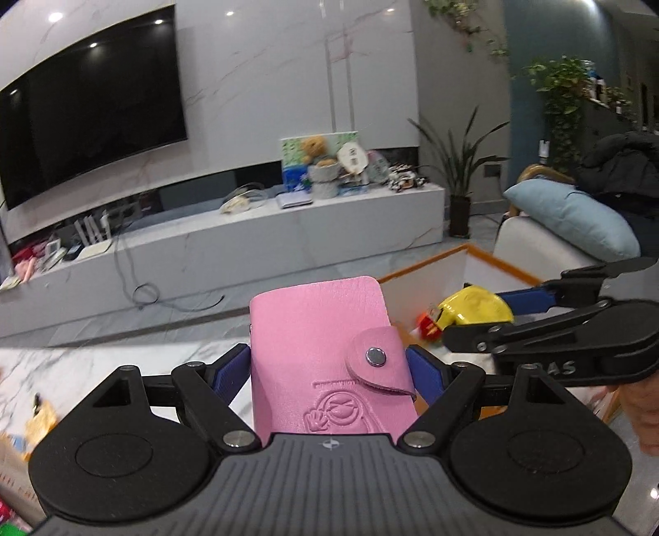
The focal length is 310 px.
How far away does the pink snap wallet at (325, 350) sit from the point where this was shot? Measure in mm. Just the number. 134
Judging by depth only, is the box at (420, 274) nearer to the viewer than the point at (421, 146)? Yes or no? Yes
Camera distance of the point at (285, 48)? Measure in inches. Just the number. 45.9
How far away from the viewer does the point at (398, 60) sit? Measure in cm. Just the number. 131.8
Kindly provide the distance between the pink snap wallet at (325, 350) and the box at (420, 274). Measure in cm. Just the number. 29.3
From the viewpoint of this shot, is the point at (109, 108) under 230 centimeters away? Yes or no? Yes
